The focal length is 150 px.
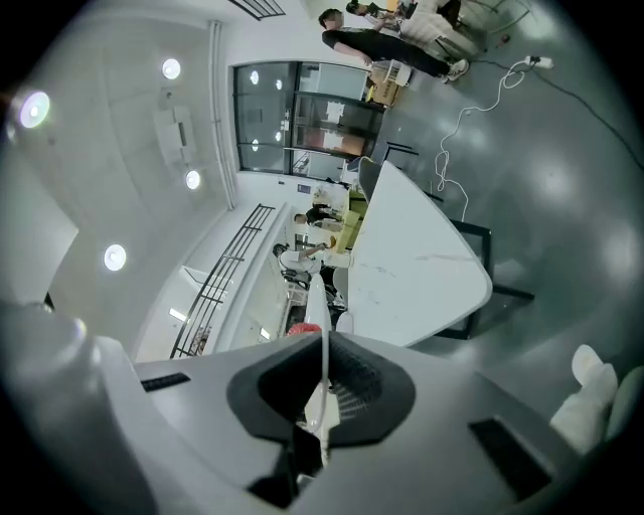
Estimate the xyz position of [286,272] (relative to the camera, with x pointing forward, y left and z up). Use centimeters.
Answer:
(230.3, 59.9, -22.0)

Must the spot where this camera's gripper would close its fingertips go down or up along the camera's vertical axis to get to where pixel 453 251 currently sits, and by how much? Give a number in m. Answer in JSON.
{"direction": "up", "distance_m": 0.063}

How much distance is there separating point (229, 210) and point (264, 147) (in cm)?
284.3

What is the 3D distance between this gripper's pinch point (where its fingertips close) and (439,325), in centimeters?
23.7

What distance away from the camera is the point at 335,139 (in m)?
4.061

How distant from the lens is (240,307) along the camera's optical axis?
3.135 m

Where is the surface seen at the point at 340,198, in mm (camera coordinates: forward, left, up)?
(4858, -518, 1975)

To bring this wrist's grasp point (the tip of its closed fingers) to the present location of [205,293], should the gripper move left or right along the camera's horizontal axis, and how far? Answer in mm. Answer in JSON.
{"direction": "left", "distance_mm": 3197}

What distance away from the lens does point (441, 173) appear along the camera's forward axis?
3.822 ft

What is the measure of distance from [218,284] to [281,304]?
1785mm

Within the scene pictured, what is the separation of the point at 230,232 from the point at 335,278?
186.98 inches

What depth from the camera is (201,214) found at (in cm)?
441.2

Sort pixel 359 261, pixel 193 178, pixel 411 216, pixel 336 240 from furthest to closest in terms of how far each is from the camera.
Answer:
pixel 193 178, pixel 336 240, pixel 359 261, pixel 411 216

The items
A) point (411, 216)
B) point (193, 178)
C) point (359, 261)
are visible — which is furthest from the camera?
point (193, 178)

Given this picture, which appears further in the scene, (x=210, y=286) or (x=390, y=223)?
(x=210, y=286)

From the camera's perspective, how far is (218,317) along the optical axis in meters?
2.808

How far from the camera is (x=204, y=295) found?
3319mm

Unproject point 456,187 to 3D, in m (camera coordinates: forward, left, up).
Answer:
(0.973, -1.100, 0.590)

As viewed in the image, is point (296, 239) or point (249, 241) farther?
point (296, 239)

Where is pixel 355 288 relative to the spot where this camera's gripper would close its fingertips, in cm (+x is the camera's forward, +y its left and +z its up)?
(70.8, -17.5, -11.3)

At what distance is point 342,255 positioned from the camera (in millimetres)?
974

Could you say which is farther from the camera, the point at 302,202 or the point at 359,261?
the point at 302,202

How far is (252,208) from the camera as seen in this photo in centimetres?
566.1

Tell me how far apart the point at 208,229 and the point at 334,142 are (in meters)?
5.211

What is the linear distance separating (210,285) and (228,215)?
304.3cm

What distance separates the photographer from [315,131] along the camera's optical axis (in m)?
3.939

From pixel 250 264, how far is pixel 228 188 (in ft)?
11.649
